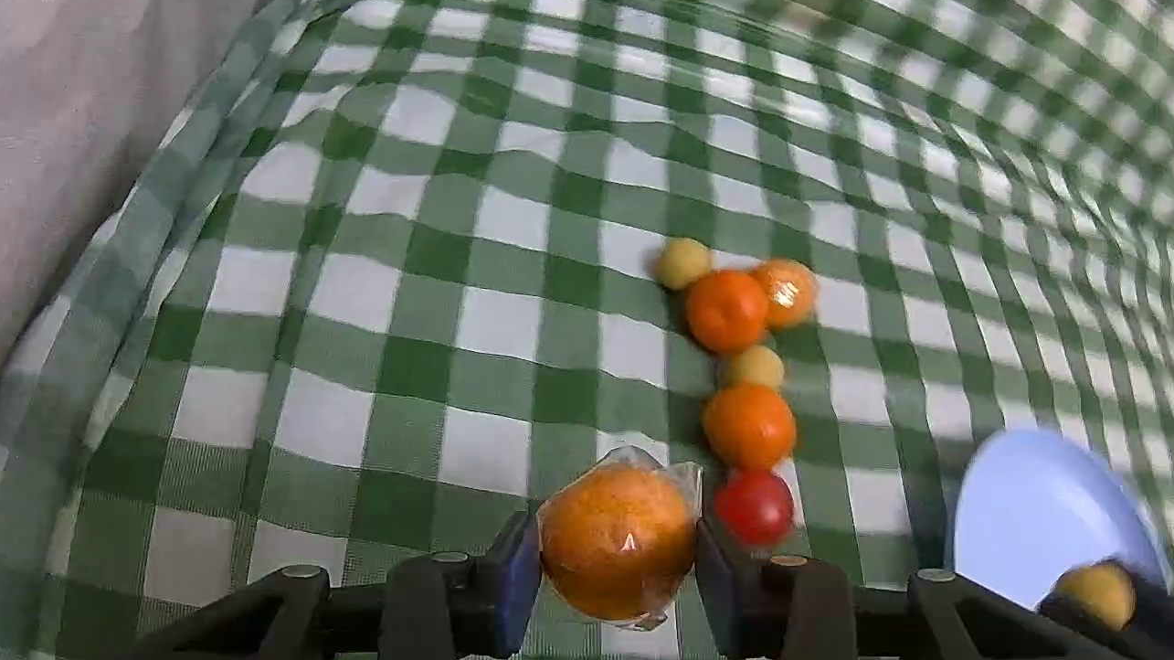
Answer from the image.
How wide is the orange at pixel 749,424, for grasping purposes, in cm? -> 3.5 cm
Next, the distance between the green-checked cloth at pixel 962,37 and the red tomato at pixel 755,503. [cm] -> 47.0 cm
